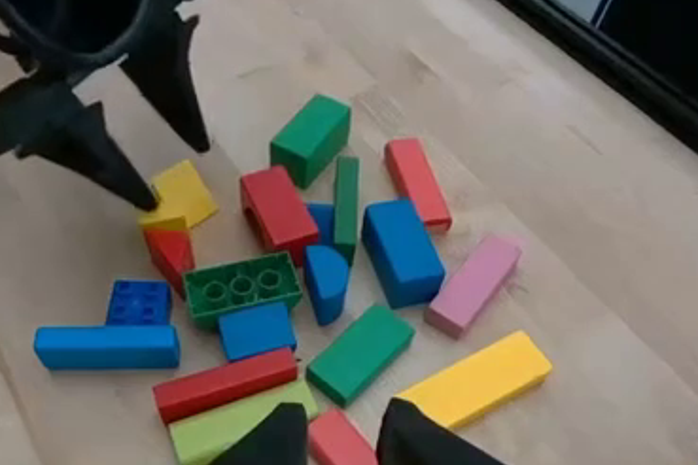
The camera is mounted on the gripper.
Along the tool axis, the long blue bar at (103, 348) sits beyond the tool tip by 8.1 in.
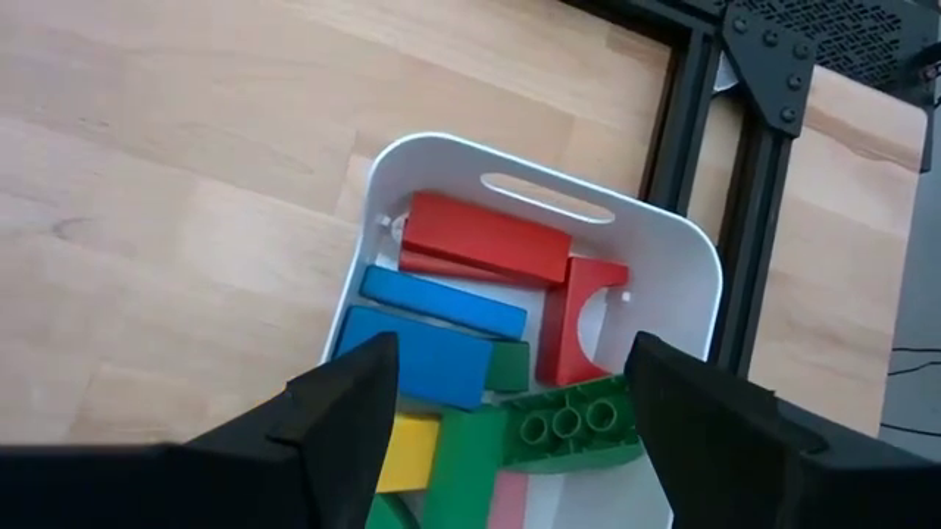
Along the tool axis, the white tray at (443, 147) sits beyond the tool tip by 3.2 in.
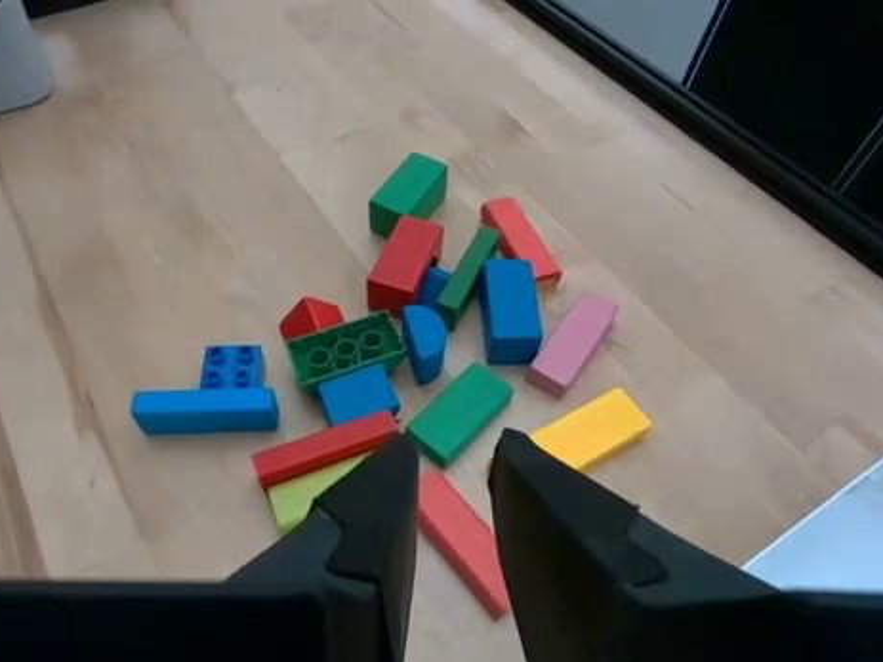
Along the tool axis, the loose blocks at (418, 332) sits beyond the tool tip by 9.3 in.
